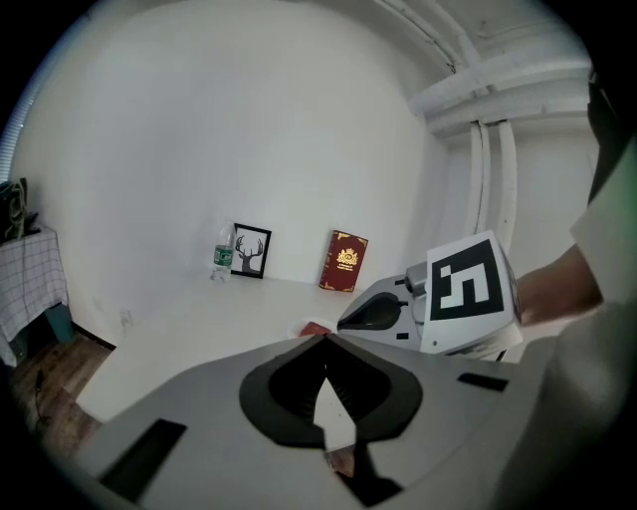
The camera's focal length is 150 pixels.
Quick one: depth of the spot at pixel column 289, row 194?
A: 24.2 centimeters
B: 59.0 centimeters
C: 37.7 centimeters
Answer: B
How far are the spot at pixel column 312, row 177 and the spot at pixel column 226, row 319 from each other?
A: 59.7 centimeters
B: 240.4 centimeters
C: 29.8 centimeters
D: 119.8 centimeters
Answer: A
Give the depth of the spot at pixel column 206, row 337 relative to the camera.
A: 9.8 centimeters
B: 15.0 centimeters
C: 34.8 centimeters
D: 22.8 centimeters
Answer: D
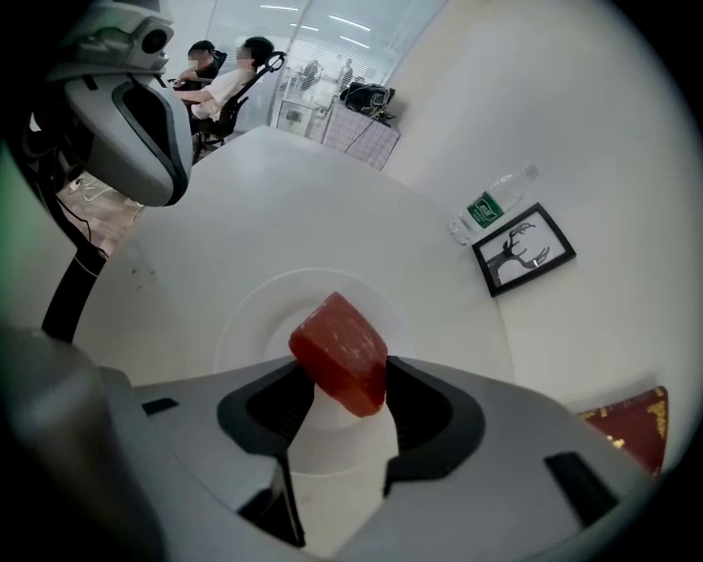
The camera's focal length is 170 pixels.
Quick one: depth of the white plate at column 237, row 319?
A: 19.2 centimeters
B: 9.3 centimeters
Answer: B
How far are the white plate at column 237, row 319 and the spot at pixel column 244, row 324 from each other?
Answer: 0.5 centimeters
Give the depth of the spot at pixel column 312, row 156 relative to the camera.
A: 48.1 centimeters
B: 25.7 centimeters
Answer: B
